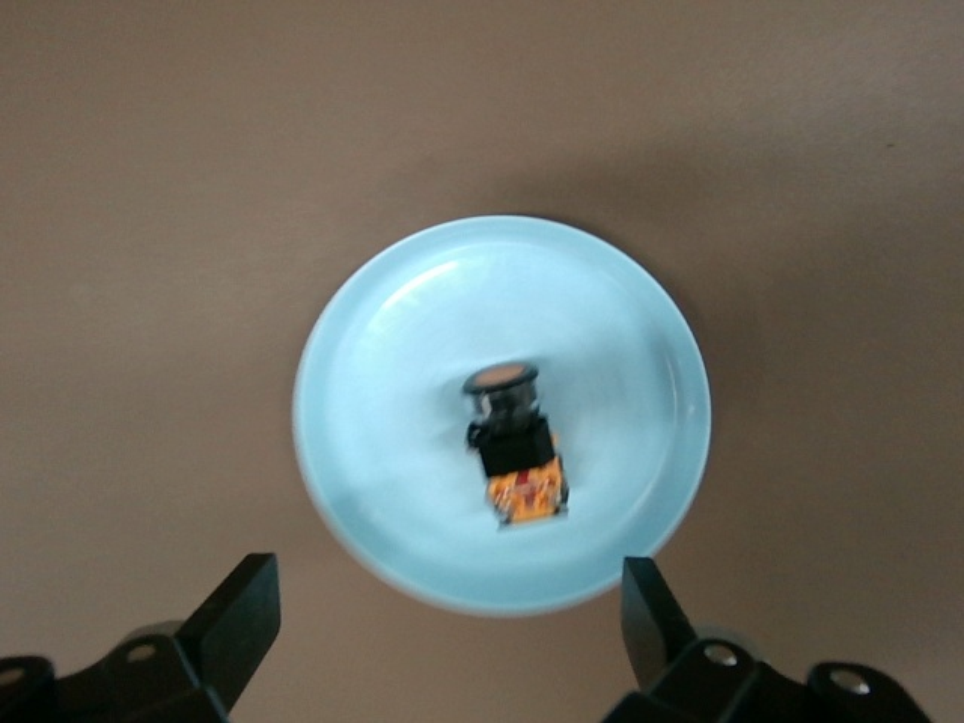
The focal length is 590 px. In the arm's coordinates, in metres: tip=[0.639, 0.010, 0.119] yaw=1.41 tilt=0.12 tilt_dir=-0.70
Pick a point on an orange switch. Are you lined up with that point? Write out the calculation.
Orange switch: at (517, 443)
Spot straight below the gripper: (475, 473)
Error right in the picture ≈ 0.018 m
Error up in the picture ≈ 0.014 m
Picture right, in the arm's axes = (cos(yaw), sin(yaw)) = (cos(1.41), sin(1.41)) = (0.160, 0.987)
Picture up, in the arm's axes = (-sin(yaw), cos(yaw)) = (-0.987, 0.160)
Move = error right × picture right + error up × picture up = 0.018 × (0.160, 0.987) + 0.014 × (-0.987, 0.160) = (-0.011, 0.020) m
New position = tip + move = (0.639, 0.010) + (-0.011, 0.020) = (0.628, 0.030) m
Distance to move = √((-0.011)² + 0.020²) = 0.023 m
Lined up (within 0.02 m)? 0.023 ≥ 0.02, so no
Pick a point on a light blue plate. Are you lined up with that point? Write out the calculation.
Light blue plate: at (395, 341)
Spot straight below the gripper: (475, 473)
Error right in the picture ≈ -0.036 m
Error up in the picture ≈ 0.055 m
Picture right, in the arm's axes = (cos(yaw), sin(yaw)) = (cos(1.41), sin(1.41)) = (0.160, 0.987)
Picture up, in the arm's axes = (-sin(yaw), cos(yaw)) = (-0.987, 0.160)
Move = error right × picture right + error up × picture up = -0.036 × (0.160, 0.987) + 0.055 × (-0.987, 0.160) = (-0.060, -0.027) m
New position = tip + move = (0.639, 0.010) + (-0.060, -0.027) = (0.579, -0.017) m
Distance to move = √((-0.060)² + (-0.027)²) = 0.066 m
Lined up (within 0.02 m)? 0.066 ≥ 0.02, so no
